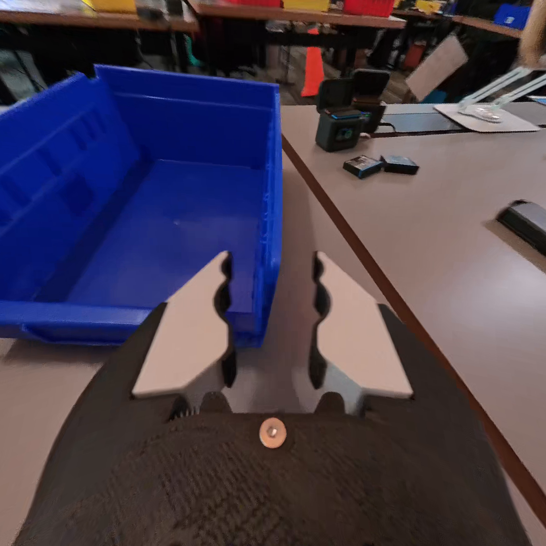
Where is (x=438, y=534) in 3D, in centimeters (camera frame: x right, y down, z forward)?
(2.7, 4.3, 3.8)

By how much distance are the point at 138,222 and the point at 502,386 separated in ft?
1.243

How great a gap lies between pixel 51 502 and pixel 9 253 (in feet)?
0.706

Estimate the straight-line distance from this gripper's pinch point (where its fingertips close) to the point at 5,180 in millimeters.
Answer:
209

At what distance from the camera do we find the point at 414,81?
2.316m

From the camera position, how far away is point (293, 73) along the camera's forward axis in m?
3.284

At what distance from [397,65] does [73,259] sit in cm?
581.6

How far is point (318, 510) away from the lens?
4.0 centimetres

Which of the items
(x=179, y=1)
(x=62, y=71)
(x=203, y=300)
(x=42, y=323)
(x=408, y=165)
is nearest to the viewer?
(x=203, y=300)

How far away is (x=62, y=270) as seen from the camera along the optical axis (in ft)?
0.701

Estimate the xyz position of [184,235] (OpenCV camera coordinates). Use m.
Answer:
(-0.098, -0.041, 0.254)

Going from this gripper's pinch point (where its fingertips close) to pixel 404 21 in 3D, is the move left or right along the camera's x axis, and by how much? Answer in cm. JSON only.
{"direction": "right", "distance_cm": 77.2}

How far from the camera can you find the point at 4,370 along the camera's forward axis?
0.162 meters

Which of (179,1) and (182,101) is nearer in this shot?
(182,101)

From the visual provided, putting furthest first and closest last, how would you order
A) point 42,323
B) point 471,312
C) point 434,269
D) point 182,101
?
point 182,101, point 434,269, point 471,312, point 42,323

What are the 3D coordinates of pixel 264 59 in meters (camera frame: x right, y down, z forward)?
(-0.113, -2.979, 3.188)

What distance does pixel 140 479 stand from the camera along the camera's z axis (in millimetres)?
43

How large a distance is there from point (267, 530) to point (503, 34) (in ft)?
10.230

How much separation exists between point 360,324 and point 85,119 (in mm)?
334

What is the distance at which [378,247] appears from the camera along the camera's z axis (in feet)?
0.912

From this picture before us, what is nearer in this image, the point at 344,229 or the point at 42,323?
the point at 42,323

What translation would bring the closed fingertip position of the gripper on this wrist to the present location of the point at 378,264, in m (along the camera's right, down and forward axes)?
(0.120, 0.005, 0.108)

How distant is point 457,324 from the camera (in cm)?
22.1

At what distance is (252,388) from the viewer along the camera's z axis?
17.0cm

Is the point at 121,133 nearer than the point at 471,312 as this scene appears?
No

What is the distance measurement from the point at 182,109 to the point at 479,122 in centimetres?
70.9

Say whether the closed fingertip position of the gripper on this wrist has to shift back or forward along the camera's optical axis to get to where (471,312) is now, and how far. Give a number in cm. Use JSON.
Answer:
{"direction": "forward", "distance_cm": 7.8}
